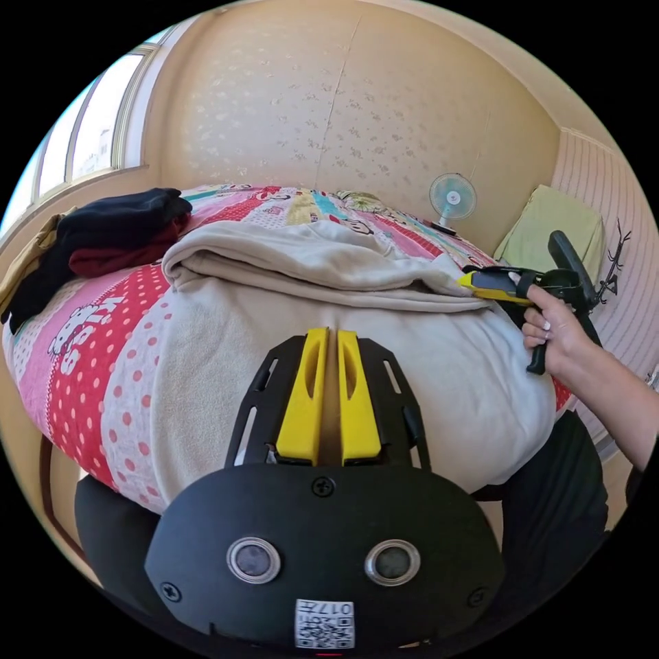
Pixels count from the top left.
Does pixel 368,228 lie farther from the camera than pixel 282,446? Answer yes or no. Yes
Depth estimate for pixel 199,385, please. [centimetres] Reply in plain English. Pixel 199,385 appears at a camera distance of 11 cm.
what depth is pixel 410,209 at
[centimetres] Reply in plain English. Looking through the camera, pixel 410,209 is about 144 cm away.
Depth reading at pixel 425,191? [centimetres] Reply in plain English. In this image, the depth of pixel 425,191 is roughly 131 cm.
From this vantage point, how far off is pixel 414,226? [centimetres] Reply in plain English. The z-distance from the camera to pixel 414,226 is 106 cm.
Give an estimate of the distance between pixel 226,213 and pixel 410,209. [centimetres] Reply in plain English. Between pixel 226,213 and pixel 410,209, the distance is 161 cm.
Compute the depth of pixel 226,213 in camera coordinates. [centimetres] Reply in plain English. Relative to the camera, pixel 226,213 sits at a depth of 48 cm.
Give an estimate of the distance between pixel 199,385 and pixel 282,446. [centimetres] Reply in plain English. A straight line from pixel 199,385 to pixel 282,446 would be 9 cm long.
